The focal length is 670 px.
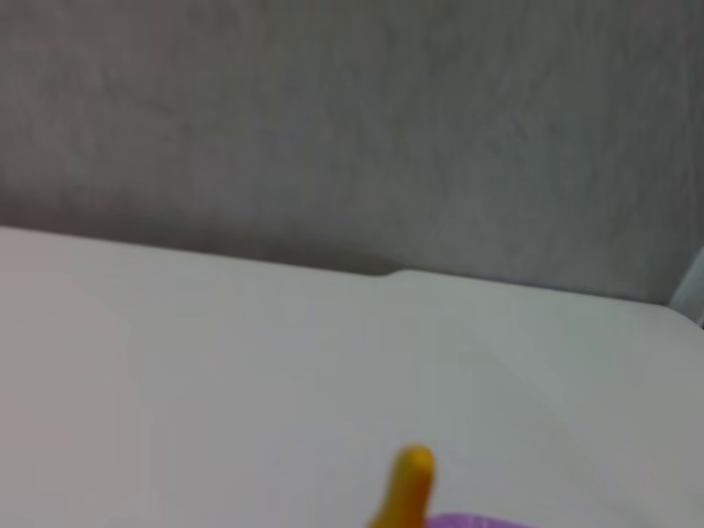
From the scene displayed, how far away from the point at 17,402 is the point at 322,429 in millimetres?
152

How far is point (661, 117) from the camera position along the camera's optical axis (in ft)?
2.00

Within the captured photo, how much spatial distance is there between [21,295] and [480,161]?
372 millimetres

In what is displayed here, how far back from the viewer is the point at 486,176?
587 mm

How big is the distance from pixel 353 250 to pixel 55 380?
302 mm

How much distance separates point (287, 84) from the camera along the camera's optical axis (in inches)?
19.17

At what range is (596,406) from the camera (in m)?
0.49

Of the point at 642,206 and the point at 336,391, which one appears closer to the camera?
the point at 336,391

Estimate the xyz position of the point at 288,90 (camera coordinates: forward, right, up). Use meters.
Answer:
(0.490, -0.041, 0.129)

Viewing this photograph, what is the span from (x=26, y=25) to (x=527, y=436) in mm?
402

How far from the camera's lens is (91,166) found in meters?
0.47

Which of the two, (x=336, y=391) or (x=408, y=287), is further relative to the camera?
(x=408, y=287)

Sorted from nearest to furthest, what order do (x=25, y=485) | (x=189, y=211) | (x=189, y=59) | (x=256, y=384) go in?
(x=25, y=485), (x=256, y=384), (x=189, y=59), (x=189, y=211)

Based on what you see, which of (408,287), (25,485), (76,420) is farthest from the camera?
(408,287)

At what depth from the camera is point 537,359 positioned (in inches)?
20.89

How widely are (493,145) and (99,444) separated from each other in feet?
1.31

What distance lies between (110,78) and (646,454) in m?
0.43

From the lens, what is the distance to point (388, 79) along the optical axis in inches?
20.02

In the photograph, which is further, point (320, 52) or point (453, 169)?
point (453, 169)

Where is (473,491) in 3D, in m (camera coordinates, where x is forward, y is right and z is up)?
(0.361, 0.069, -0.120)

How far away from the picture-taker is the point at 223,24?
1.479 ft

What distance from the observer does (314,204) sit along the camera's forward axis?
1.800 ft

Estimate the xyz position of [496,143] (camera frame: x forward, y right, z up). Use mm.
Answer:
(571, 129, 105)
